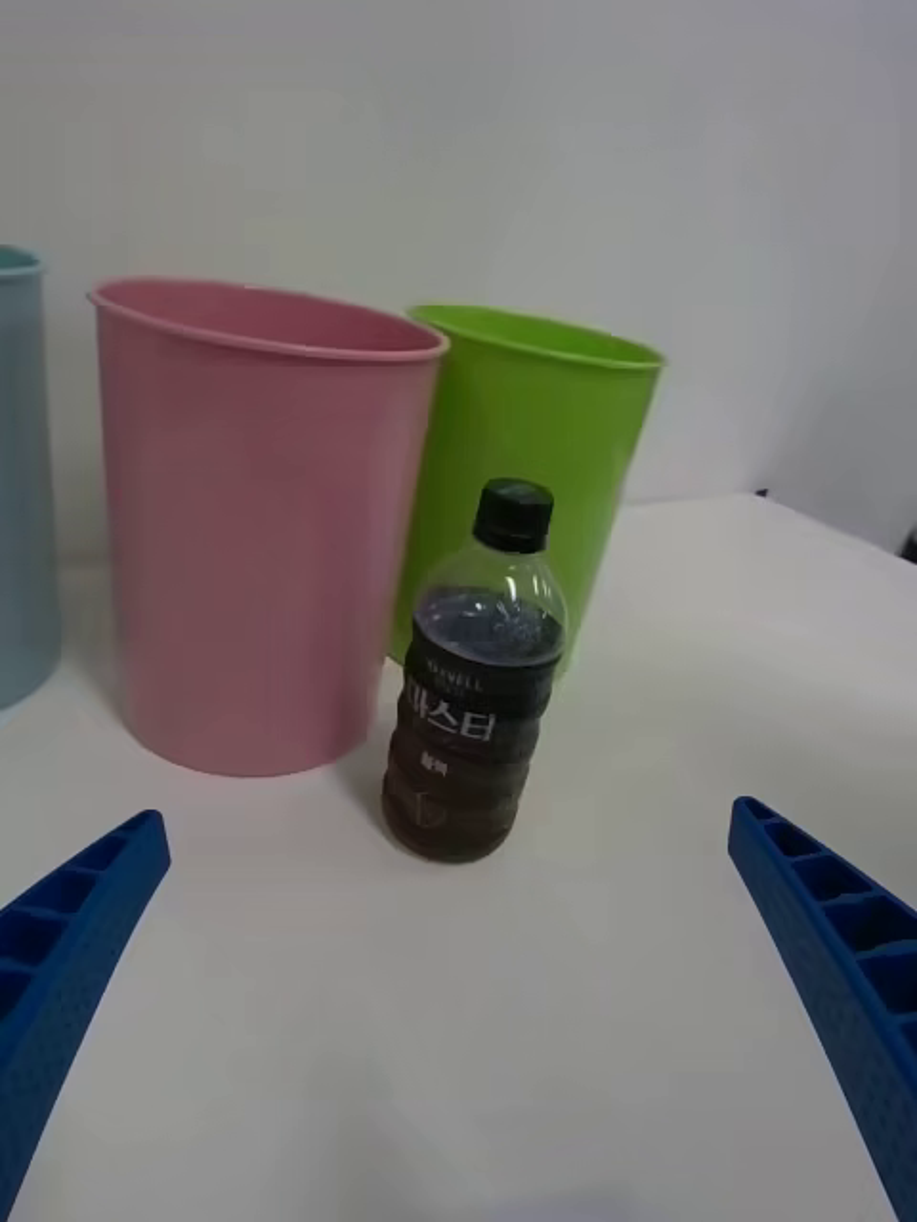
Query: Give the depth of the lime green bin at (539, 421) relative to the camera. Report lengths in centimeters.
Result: 41.3 centimeters
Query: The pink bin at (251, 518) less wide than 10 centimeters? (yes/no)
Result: no
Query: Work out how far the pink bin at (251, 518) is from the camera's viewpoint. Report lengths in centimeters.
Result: 32.1 centimeters
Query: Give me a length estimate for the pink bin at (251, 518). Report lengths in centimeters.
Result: 26.3 centimeters
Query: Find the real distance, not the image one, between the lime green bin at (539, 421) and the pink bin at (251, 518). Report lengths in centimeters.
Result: 17.5 centimeters
